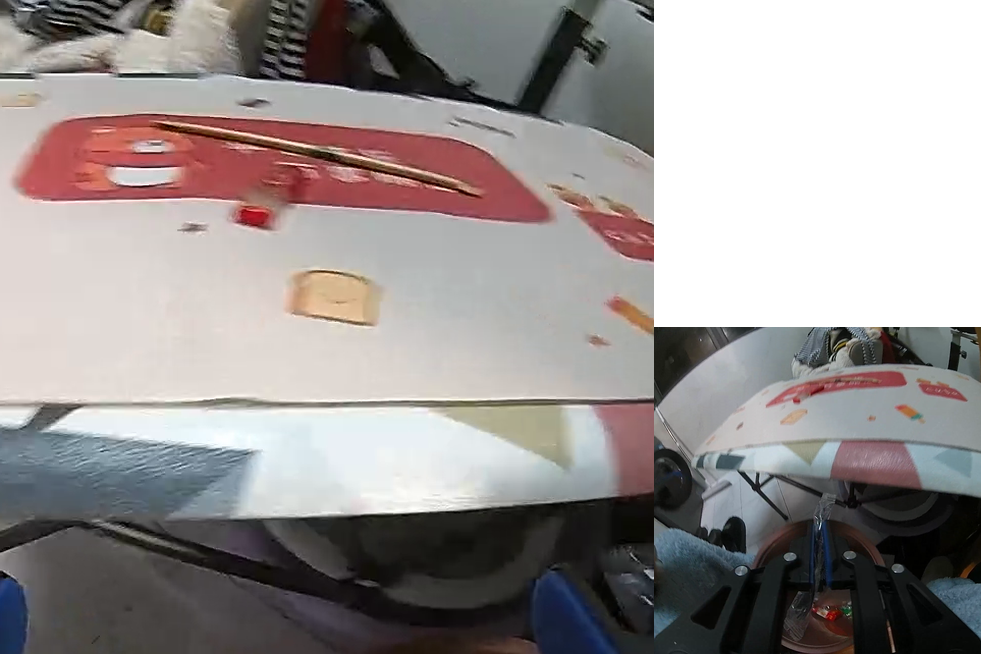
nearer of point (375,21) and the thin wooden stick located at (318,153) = thin wooden stick located at (318,153)
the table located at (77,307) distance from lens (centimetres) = 26.5
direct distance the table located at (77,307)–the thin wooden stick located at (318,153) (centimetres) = 25.3
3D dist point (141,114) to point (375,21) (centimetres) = 89.6
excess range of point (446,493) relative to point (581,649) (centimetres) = 13.3
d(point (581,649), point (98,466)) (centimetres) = 16.7
